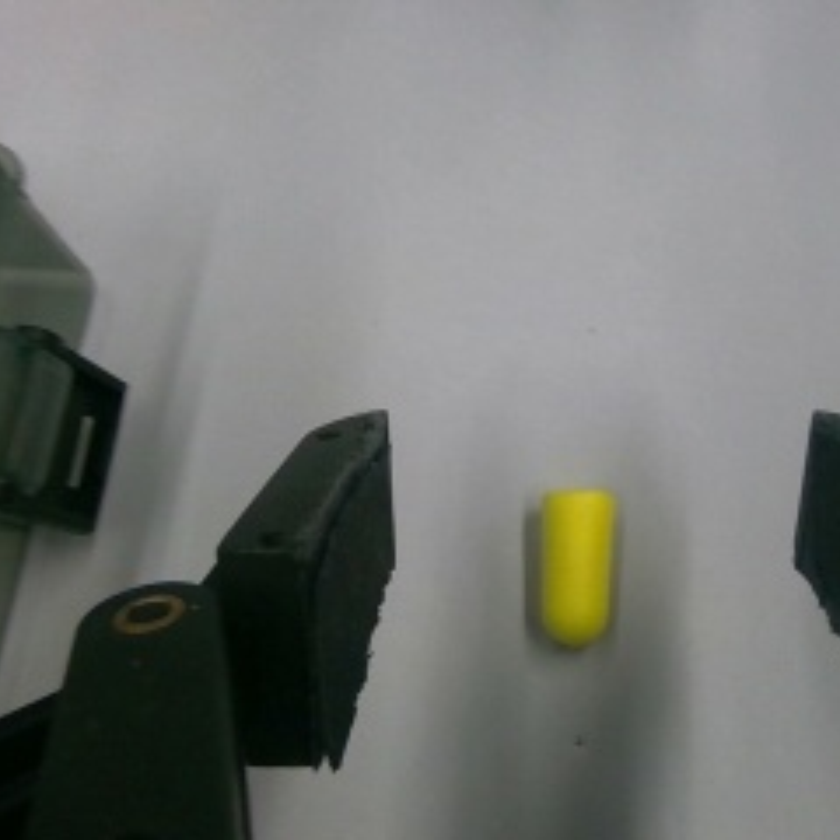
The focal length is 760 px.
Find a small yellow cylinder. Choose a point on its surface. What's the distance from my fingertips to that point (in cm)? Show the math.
Where the fingertips would meet: pixel (596, 470), depth ~ 11.4 cm
Small yellow cylinder: pixel (579, 565), depth ~ 12.5 cm
Forward = object depth - fingertip depth = 12.5 - 11.4 = 1.1 cm
Right of the fingertips ~ -0.2 cm
Down from the fingertips ~ 1.6 cm
Straight-line distance = sqrt(forward**2 + right**2 + down**2) = sqrt(1.1**2 + (-0.2)**2 + 1.6**2) = 2.0 cm
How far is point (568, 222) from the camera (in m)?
0.162
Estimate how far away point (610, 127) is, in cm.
17.1
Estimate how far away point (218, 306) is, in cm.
15.0
